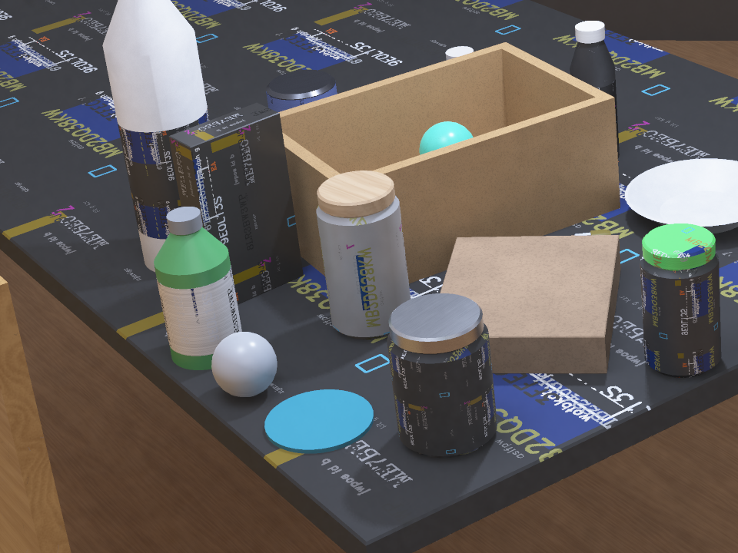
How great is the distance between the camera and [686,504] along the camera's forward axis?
2539 mm

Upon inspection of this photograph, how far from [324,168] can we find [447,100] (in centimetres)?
25.5

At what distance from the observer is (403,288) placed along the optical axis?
164.8 centimetres

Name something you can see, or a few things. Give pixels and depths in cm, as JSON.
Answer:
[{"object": "bottle", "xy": [195, 290], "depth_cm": 160.5}, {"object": "box", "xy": [242, 194], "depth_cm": 170.4}]

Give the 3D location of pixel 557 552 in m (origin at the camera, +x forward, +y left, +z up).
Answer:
(2.477, -0.255, -0.374)

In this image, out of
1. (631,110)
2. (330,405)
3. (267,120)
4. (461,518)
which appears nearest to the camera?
(461,518)

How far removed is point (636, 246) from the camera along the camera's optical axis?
5.761ft

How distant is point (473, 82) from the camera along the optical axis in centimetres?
192.0

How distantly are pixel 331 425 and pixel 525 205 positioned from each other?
36.0cm

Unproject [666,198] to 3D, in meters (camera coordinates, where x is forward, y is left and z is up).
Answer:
(1.828, -0.296, 0.078)

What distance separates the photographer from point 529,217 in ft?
5.846

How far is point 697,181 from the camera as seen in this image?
1843 millimetres

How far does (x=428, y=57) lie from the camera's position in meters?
2.248

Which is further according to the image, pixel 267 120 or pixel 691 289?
pixel 267 120

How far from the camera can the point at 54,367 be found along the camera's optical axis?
3.075 meters

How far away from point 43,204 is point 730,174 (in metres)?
0.734

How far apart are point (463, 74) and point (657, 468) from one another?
3.014 feet

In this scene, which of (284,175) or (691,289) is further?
(284,175)
